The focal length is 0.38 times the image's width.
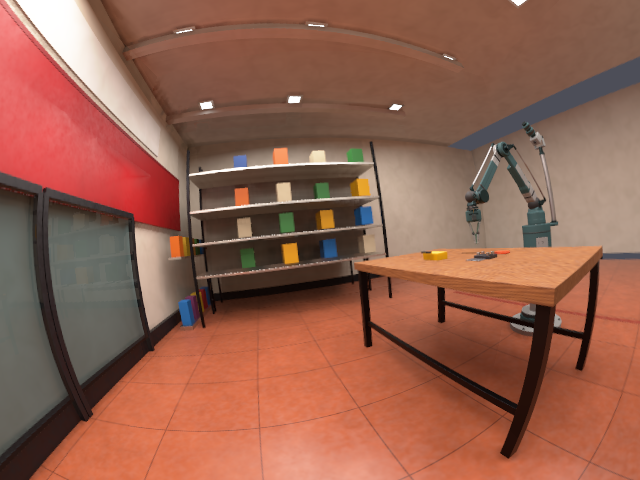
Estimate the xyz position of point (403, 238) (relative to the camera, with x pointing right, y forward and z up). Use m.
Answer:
(2.113, 5.857, 0.038)

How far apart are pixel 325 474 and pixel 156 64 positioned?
4.130 m

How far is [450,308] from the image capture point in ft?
8.642

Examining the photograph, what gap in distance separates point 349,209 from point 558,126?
5968mm

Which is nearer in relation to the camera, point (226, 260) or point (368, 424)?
point (368, 424)

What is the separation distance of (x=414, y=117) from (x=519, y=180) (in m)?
3.866

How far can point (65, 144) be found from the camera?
37.54 inches

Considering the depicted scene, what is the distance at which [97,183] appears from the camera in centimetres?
145.4

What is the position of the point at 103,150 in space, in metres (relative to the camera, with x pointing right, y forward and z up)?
(-2.028, 1.499, 0.838)

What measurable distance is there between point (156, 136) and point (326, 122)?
3355mm

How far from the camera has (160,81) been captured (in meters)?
2.358

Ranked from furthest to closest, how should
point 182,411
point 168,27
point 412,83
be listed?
point 412,83, point 168,27, point 182,411

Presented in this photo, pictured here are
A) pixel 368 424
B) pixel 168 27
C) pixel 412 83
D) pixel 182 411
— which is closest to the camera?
pixel 368 424

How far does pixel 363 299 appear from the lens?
6.698 ft

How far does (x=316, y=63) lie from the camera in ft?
9.096

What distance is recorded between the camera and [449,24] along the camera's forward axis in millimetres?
1831

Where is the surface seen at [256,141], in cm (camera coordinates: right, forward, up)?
(-145.2, 507.3, 225.2)

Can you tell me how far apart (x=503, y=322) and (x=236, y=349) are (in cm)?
276.1

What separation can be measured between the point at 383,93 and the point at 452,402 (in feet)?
14.593

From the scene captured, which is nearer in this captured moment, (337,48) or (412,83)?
(337,48)

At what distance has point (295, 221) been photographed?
13.489ft

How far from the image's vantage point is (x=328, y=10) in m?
1.791

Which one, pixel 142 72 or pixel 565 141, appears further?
pixel 565 141
